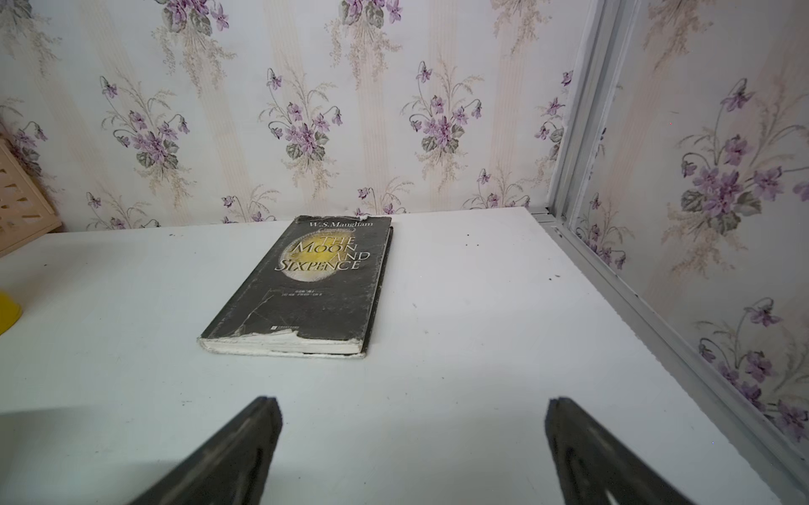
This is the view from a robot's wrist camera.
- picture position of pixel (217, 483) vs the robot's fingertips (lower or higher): lower
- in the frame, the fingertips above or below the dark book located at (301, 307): below
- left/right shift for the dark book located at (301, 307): left 105 mm
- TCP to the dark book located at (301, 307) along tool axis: 161 mm
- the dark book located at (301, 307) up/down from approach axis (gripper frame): down 82 mm
